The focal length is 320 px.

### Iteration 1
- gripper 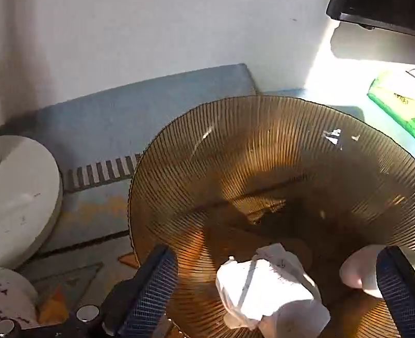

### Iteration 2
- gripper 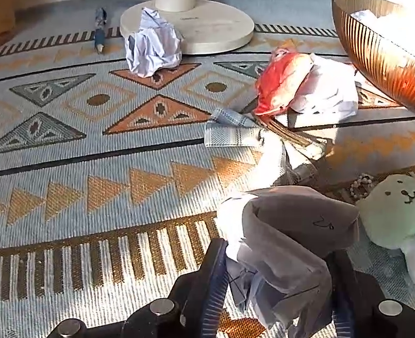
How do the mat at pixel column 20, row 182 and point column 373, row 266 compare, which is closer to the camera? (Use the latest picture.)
point column 373, row 266

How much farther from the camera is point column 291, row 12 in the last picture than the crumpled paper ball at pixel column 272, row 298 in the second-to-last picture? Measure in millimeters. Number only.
262

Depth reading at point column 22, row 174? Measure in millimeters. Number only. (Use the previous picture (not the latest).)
263

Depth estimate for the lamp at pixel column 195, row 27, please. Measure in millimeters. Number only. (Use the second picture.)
316

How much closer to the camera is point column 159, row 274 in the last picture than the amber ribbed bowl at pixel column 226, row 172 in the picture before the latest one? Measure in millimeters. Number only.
157

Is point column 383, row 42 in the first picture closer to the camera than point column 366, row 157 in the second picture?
nope

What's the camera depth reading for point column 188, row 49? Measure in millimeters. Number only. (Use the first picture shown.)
355

